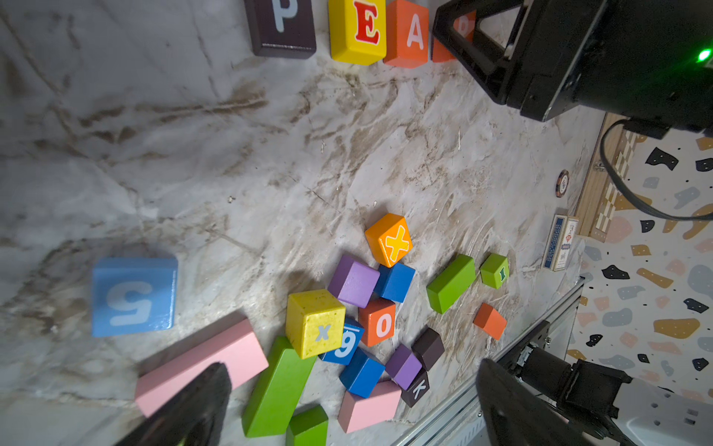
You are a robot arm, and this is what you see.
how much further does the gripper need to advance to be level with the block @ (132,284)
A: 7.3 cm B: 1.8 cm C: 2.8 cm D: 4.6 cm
C
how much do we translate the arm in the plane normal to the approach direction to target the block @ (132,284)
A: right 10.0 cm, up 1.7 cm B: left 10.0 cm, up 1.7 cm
B
